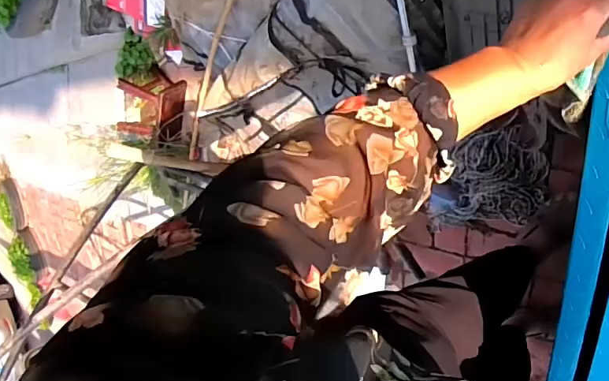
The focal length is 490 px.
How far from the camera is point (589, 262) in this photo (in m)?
0.453

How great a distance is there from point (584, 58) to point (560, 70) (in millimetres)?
27

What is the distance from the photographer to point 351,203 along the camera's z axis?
1.123 ft

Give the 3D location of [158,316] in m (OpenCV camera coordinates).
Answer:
(-0.059, 0.045, 0.181)

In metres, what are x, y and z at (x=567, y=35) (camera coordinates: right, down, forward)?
(0.200, -0.135, 0.340)

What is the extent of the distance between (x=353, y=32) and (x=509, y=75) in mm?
734

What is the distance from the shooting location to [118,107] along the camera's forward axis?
1.941 meters

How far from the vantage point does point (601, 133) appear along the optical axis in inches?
16.07

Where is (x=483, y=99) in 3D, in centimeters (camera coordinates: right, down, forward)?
(13.8, -7.6, 36.5)

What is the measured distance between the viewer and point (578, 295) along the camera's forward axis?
47.6 centimetres

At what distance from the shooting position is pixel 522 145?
1.039 meters

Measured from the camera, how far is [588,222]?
0.443 m

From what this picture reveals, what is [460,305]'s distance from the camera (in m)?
0.661

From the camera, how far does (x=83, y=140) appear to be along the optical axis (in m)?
1.995
